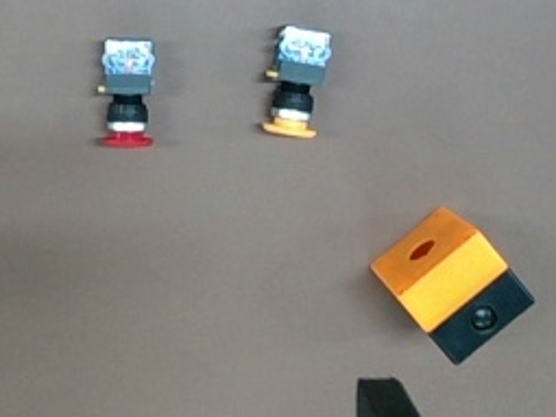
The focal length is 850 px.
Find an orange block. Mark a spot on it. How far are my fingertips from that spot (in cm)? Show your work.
Where the fingertips would meet: at (108, 396), depth ~ 16.4 cm
Orange block: at (443, 265), depth ~ 56.5 cm
Forward = object depth - fingertip depth = 56.5 - 16.4 = 40.1 cm
Right of the fingertips ~ 19.8 cm
Down from the fingertips ~ 5.9 cm
Total distance = sqrt(forward**2 + right**2 + down**2) = sqrt(40.1**2 + 19.8**2 + 5.9**2) = 45.1 cm
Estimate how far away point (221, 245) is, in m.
0.637
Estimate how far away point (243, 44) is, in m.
0.621
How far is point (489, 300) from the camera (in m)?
0.567
